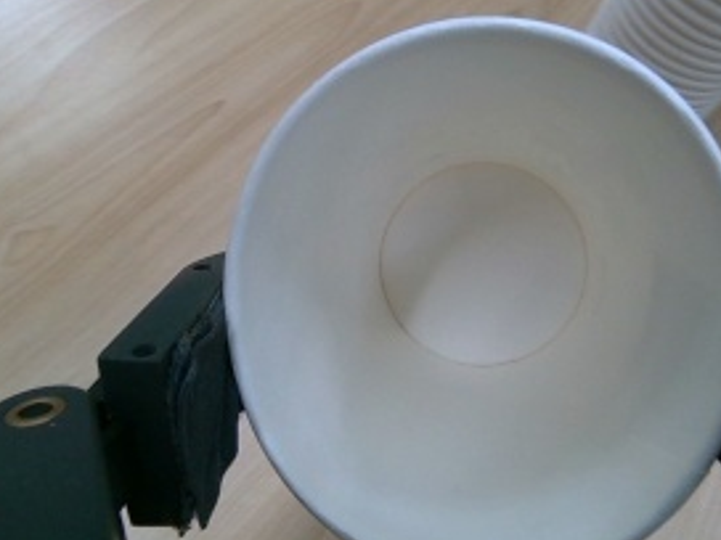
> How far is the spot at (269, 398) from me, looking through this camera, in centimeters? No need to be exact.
Approximately 8 centimeters.
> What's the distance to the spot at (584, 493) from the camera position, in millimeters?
Approximately 81 millimeters.
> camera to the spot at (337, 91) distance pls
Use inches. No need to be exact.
Approximately 3 inches.
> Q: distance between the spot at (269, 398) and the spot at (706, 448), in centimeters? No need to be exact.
Approximately 6 centimeters.
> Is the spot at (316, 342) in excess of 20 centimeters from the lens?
No.
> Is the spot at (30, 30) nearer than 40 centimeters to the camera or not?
Yes.
